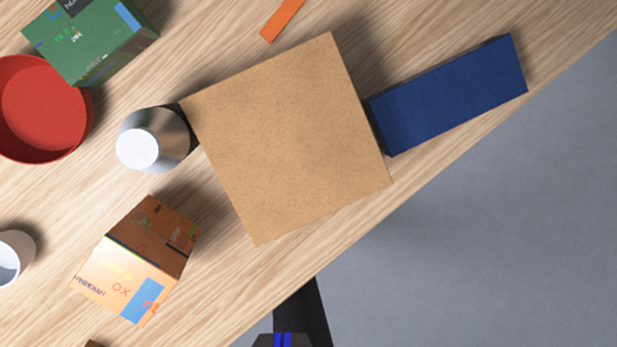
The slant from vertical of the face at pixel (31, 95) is 90 deg.
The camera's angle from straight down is 14 deg.
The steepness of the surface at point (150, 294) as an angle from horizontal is 0 deg.
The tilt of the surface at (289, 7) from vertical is 90 deg.
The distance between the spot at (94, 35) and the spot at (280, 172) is 197 mm.
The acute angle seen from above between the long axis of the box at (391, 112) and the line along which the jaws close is 24 deg.
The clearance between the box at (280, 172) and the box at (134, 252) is 62 mm.
